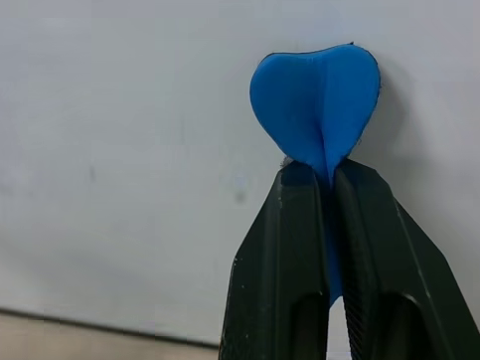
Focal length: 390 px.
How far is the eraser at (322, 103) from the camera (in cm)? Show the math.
True span ≈ 2.8 cm
Opposite edges: (259, 65), (363, 128)
Span in the image = √((363 − 259)² + (128 − 65)²) = 122 px
Depth = focal length × true span ÷ span in the image = 390 × 2.8 ÷ 122 = 9.0 cm
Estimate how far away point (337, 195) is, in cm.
8.5
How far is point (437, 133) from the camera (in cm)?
10.4
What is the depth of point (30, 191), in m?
0.152
